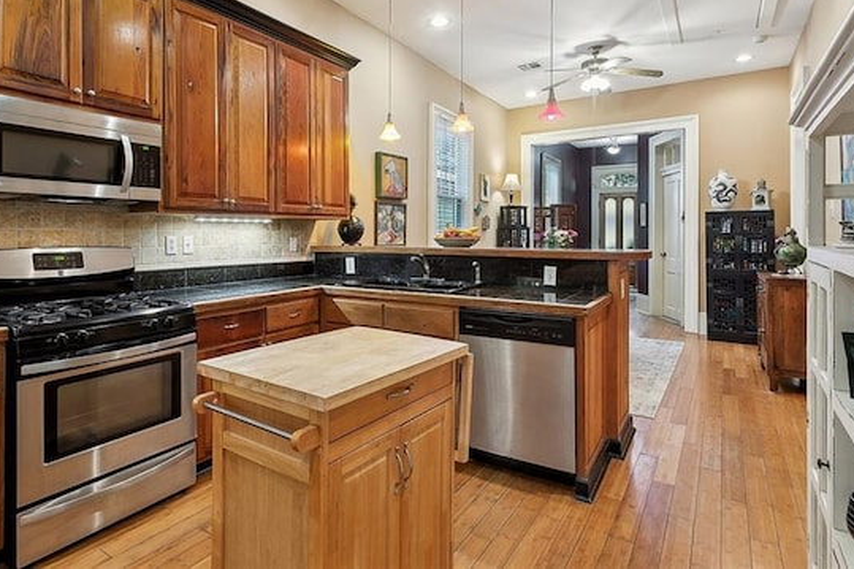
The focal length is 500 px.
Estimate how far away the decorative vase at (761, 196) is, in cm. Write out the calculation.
Edge pixels: (761, 178), (761, 209)
True span ~ 35.7 cm
Span in pixels = 209 - 178 = 31 px
Depth = focal length * true span / span in pixels = 500 * 35.7 / 31 = 575.8 cm
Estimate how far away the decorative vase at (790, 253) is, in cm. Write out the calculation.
Edge pixels: (790, 227), (790, 273)
True span ~ 38.8 cm
Span in pixels = 273 - 227 = 46 px
Depth = focal length * true span / span in pixels = 500 * 38.8 / 46 = 421.7 cm
